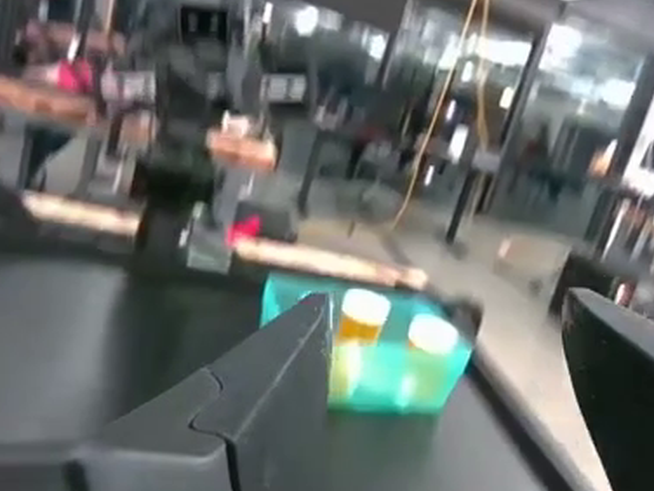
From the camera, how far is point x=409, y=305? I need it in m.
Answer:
0.621 metres
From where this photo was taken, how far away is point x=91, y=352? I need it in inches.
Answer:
19.7 inches
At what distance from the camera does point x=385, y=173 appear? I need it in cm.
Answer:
456.7 centimetres
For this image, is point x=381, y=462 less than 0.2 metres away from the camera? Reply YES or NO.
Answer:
NO
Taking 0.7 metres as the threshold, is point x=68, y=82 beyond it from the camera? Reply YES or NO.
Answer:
YES
